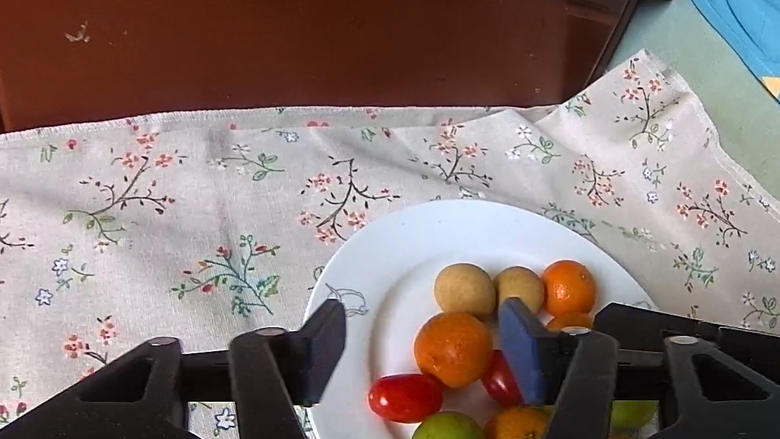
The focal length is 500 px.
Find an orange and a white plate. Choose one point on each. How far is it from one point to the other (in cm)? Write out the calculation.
Orange: pixel (452, 344), depth ≈ 19.9 cm
White plate: pixel (382, 275), depth ≈ 23.4 cm
Difference across the image ≈ 3.9 cm
Depth difference = 23.4 - 19.9 = 3.5 cm
Total distance = √(difference across the image² + depth difference²) = √(3.9² + 3.5²) = 5.2 cm
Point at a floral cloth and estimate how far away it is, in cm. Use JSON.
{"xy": [46, 251], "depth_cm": 19.0}
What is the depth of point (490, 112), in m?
0.370
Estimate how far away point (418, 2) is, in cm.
28.1
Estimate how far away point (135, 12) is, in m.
0.214
